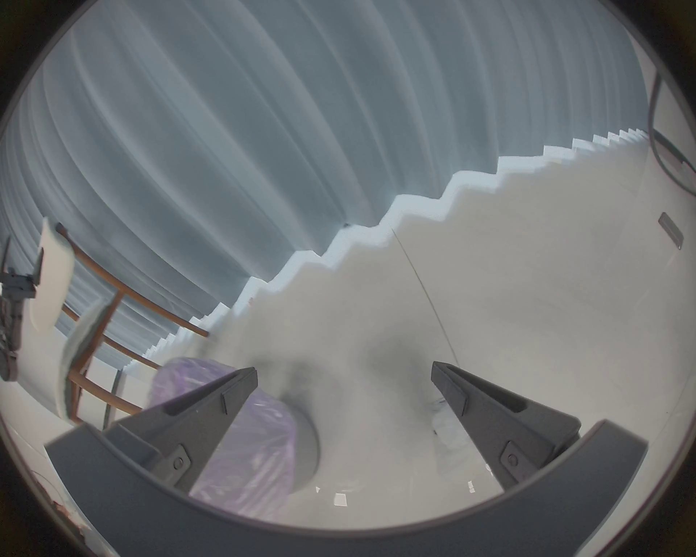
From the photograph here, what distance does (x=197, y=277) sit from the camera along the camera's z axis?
529 mm

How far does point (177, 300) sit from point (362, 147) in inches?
33.57

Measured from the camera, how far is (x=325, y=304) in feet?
1.52

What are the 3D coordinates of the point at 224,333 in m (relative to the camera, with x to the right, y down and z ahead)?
(-0.463, 0.206, 0.613)

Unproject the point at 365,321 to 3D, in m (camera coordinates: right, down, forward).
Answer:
(0.038, 0.087, 0.380)

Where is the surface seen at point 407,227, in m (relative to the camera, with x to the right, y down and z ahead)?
(0.165, -0.141, 0.489)

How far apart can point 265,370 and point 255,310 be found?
0.25 metres

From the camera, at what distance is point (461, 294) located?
1.029ft

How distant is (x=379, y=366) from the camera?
309mm

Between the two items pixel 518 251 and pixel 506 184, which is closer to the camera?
pixel 518 251

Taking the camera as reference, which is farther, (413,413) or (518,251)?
(518,251)

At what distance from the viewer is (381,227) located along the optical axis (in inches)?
21.36

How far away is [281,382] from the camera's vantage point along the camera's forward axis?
1.240 ft

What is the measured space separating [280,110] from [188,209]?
12.96 inches

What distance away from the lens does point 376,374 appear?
0.994 feet

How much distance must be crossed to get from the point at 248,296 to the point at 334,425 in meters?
0.57

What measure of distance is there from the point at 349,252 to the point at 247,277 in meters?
0.43

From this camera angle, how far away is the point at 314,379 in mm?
348

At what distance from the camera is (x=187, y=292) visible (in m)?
0.60

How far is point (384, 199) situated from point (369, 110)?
0.23 meters

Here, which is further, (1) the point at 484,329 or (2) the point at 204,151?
(2) the point at 204,151

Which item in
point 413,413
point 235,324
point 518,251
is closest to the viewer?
point 413,413

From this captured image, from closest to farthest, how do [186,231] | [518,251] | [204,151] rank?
[518,251] → [204,151] → [186,231]
